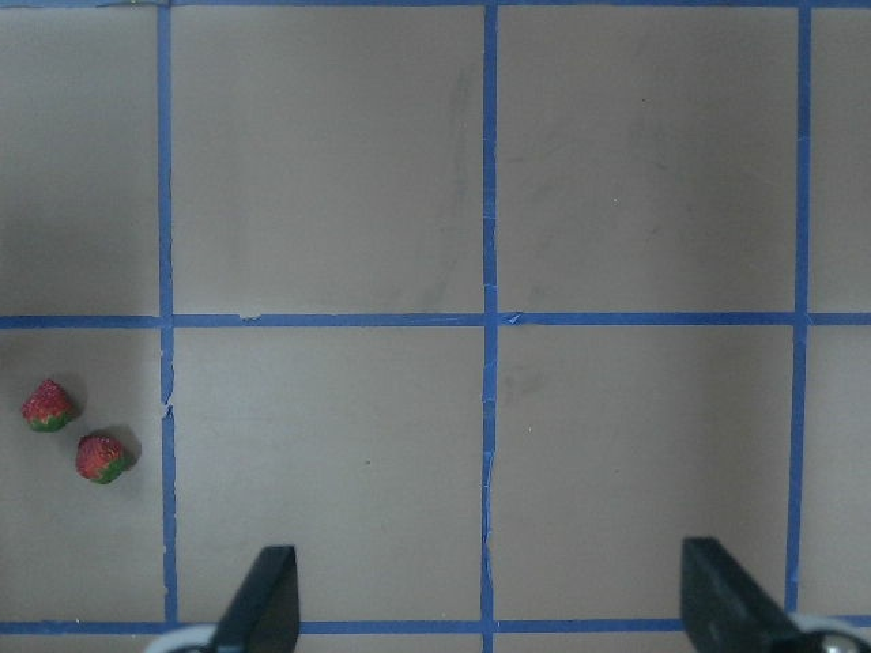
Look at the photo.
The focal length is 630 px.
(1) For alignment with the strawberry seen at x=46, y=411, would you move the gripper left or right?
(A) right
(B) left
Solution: B
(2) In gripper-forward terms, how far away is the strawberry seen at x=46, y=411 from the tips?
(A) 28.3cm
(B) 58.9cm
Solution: A
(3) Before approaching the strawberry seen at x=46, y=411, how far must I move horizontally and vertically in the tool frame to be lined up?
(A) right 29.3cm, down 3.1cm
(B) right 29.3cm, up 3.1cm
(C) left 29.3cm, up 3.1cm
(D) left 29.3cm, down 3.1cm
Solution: D
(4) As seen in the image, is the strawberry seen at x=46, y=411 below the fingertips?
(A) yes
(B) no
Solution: B
